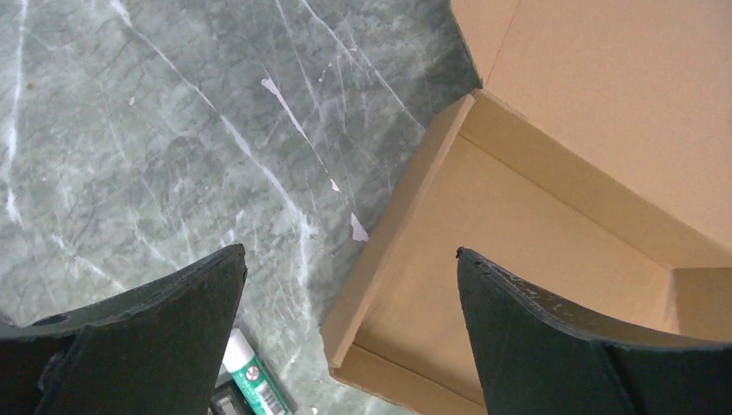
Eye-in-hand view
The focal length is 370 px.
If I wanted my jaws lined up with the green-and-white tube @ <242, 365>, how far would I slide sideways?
74 mm to the left
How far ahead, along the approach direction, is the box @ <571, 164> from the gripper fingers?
105 mm
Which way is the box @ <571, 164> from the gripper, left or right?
Right
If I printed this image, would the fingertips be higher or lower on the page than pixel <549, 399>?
Higher
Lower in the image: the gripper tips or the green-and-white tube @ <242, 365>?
The green-and-white tube @ <242, 365>
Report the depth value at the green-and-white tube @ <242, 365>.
244 mm
